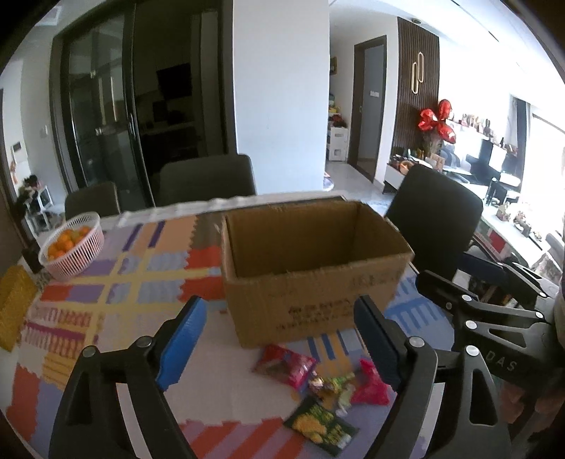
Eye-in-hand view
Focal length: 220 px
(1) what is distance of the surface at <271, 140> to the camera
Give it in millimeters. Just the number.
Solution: 1287
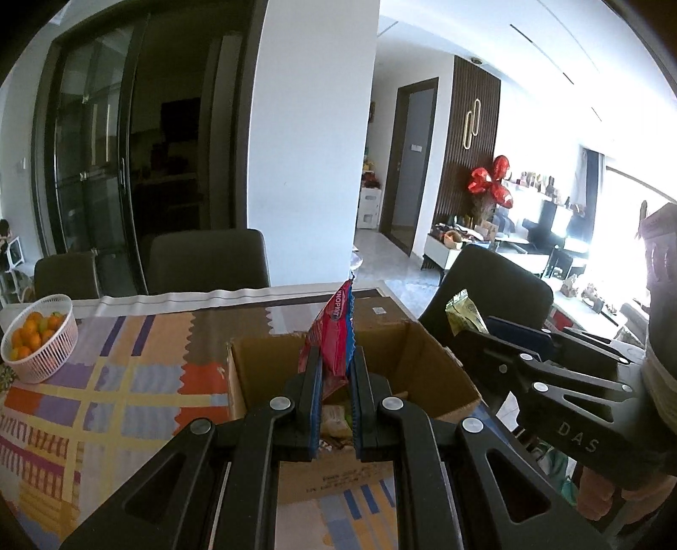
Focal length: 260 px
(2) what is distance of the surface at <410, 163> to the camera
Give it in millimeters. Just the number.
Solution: 3222
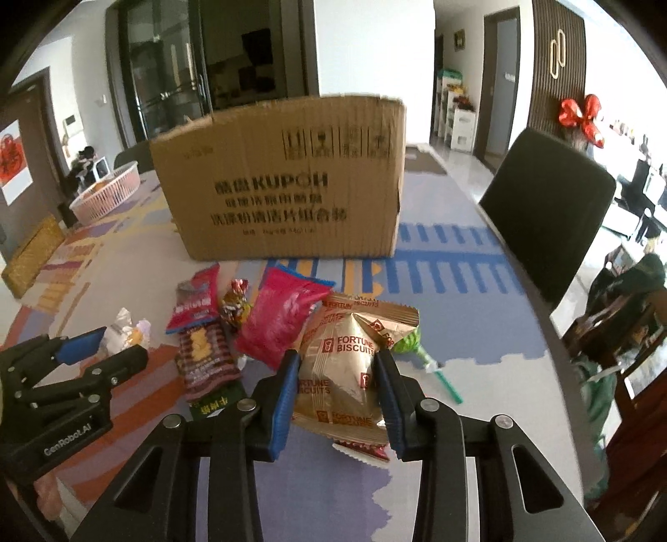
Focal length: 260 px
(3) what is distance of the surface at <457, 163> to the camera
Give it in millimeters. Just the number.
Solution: 2525
